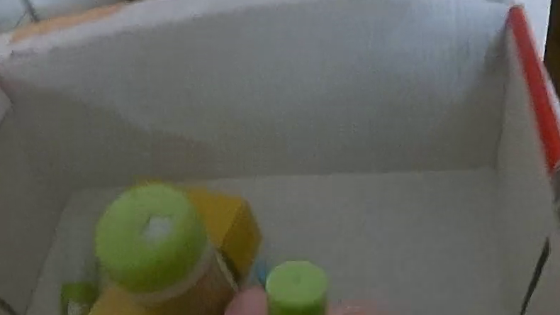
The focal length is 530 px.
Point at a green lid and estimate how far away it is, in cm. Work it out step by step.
Position in the image: (149, 234)
Edges: (104, 269), (195, 208)
Span in the image = sqrt((195 - 104)**2 + (269 - 208)**2) = 110 px
True span ~ 4.2 cm
Depth = focal length * true span / span in the image = 530 * 4.2 / 110 = 20.2 cm
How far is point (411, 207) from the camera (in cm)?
27.5
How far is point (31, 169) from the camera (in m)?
0.292
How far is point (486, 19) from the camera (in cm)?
20.6
